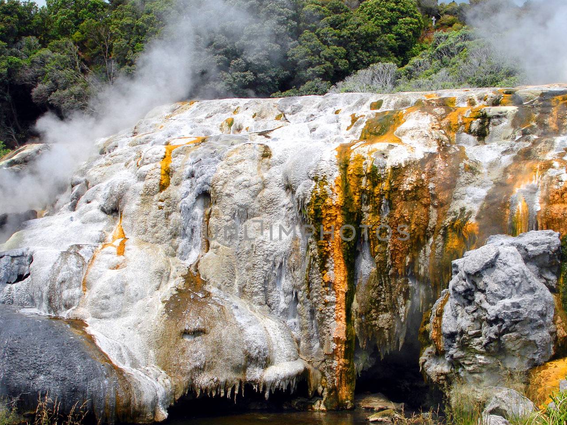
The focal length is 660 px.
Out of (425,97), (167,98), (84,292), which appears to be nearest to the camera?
(84,292)

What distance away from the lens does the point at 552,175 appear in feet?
41.1

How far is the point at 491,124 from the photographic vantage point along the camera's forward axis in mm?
15362

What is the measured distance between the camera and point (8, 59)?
30401mm

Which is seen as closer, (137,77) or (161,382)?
(161,382)

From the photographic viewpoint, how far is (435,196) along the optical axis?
13419mm

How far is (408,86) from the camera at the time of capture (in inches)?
1058

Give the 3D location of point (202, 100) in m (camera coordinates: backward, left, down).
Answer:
(-25.41, 3.06, -4.25)

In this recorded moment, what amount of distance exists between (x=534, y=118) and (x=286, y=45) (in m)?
16.4

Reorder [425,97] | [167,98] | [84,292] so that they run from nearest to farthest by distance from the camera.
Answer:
[84,292]
[425,97]
[167,98]

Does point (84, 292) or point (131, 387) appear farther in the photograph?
point (84, 292)

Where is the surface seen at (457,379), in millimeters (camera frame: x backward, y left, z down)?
(-11018, -2923, 2811)

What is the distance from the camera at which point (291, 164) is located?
14677mm

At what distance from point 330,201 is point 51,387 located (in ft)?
20.6

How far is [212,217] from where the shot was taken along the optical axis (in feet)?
49.2

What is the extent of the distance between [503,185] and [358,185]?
2899mm

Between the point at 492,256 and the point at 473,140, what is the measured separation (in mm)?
5270

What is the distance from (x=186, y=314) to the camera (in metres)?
13.1

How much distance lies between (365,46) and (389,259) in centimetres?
2075

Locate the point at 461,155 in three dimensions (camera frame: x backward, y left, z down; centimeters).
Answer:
(-1408, -380, -122)

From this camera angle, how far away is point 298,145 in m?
15.6

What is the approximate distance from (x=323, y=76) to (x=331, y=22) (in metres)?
3.05

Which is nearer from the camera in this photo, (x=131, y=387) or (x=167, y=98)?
(x=131, y=387)
